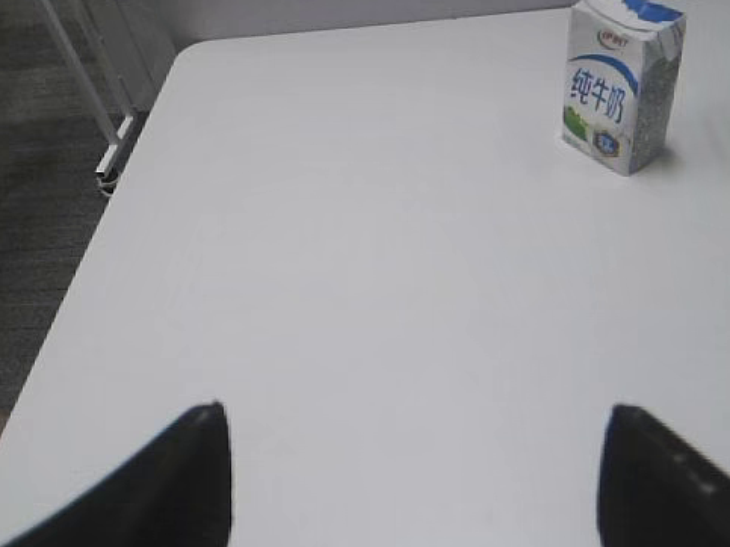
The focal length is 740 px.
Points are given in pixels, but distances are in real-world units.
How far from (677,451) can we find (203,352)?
0.37 metres

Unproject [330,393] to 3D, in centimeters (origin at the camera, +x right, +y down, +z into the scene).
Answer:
(-1.9, 6.5, 40.6)

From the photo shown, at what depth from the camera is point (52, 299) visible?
141.0 centimetres

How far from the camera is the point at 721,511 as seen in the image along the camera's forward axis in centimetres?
8.4

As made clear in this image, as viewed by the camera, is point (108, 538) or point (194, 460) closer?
point (108, 538)

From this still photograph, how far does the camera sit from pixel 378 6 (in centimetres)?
64.2

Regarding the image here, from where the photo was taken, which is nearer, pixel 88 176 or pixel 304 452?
pixel 304 452

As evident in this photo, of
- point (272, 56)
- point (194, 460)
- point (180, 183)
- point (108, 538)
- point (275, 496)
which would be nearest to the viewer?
point (108, 538)

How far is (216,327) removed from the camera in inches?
17.72

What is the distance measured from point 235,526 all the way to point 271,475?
0.03 meters

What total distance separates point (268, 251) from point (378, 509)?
0.20m

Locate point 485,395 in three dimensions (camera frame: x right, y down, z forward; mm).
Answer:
(64, 64, 390)

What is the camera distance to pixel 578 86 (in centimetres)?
47.2

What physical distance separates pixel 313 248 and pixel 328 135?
119mm

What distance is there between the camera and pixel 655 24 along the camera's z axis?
0.41m

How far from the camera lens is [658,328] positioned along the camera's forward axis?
40.1 centimetres

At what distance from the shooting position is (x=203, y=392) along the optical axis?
419 mm

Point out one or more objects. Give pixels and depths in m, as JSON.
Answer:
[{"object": "carton", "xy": [623, 79], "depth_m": 0.436}]
